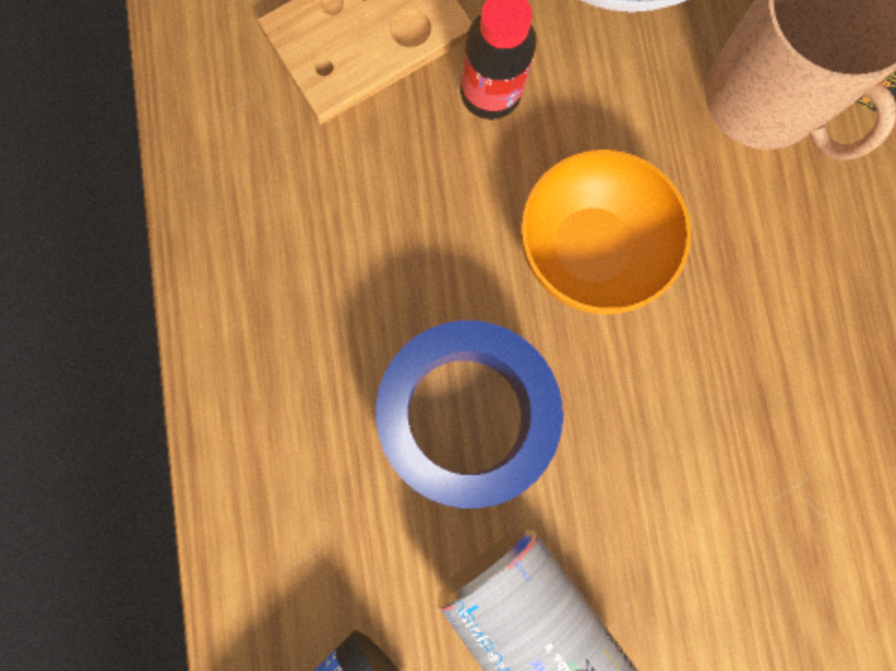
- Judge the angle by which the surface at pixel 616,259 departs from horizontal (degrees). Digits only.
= 1
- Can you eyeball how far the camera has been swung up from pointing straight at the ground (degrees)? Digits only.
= 9
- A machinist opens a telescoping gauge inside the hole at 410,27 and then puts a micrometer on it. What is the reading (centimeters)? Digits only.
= 3
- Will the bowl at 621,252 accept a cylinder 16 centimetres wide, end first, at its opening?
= No.
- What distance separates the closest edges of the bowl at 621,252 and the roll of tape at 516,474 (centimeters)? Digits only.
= 4
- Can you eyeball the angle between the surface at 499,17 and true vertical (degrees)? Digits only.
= 90
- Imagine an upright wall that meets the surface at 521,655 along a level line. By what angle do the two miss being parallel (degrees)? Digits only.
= 70
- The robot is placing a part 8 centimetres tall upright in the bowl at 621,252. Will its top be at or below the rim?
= No.
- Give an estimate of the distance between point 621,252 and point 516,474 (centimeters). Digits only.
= 18
